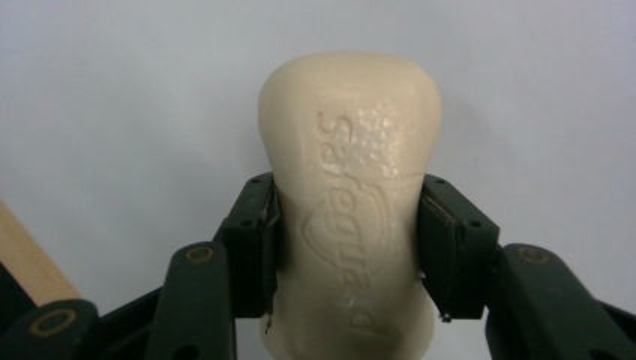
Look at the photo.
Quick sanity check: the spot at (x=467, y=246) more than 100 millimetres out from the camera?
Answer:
no
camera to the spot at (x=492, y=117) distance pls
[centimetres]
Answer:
That's 16.2 centimetres.
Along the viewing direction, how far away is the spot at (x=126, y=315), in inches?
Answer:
Somewhere near 2.4 inches.
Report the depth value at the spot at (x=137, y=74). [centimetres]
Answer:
Somewhere near 15.5 centimetres.
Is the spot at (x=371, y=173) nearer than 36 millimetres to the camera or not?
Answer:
no
